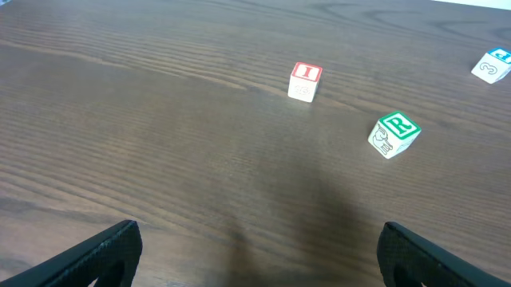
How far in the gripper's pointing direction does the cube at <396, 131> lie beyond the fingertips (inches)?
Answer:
6.0
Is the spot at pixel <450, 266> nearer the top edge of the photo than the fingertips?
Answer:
no
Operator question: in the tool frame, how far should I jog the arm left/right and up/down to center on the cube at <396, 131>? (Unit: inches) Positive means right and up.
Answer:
(5.1, -0.9)
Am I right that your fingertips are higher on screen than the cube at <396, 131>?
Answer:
no
